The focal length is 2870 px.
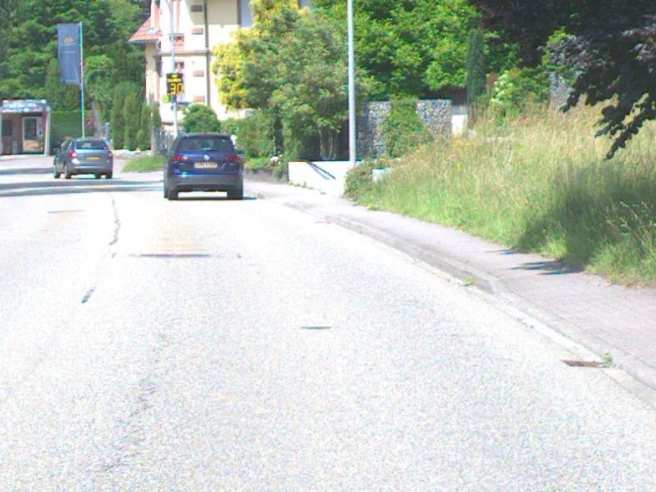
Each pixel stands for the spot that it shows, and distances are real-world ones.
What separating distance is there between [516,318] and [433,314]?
81 cm

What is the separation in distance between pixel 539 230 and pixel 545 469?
67.1 feet

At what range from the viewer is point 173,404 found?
50.7 feet

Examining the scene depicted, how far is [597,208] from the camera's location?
99.8ft

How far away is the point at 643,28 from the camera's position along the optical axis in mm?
24351

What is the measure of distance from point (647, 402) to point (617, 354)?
3.29 m

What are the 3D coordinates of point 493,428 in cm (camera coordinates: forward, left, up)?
(1443, -83, -91)

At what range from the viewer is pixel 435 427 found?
1449 centimetres

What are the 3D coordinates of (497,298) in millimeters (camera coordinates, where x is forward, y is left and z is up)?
(25385, -1494, -465)

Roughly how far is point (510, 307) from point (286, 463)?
1141 centimetres

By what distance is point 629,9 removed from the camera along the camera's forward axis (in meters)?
25.7

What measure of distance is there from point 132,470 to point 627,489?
84.3 inches

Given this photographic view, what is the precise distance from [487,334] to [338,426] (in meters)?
6.57

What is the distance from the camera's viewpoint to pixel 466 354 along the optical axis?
1890 centimetres

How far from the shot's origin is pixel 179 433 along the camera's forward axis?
14.0 metres

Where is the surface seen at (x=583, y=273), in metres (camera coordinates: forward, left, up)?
(26.75, -2.38, -0.25)

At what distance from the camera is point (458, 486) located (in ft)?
39.4

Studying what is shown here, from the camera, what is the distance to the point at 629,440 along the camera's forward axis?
13.9 metres
